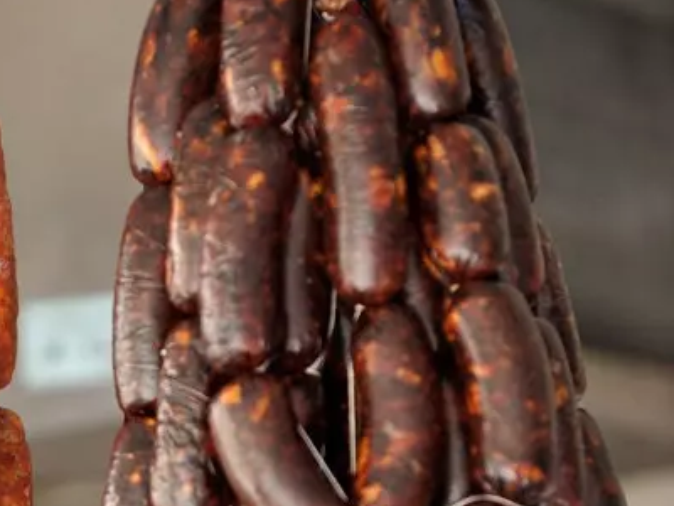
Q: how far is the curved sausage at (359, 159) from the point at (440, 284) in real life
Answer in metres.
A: Just about 0.063 m.
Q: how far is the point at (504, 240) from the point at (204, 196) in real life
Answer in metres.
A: Just about 0.128 m.
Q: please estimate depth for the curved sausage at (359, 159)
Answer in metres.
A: Around 1.048 m.
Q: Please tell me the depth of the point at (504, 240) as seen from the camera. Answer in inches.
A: I'd estimate 41.2 in.
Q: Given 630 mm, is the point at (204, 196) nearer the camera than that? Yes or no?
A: No.
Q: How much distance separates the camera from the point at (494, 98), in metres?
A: 1.108 m, roughly.
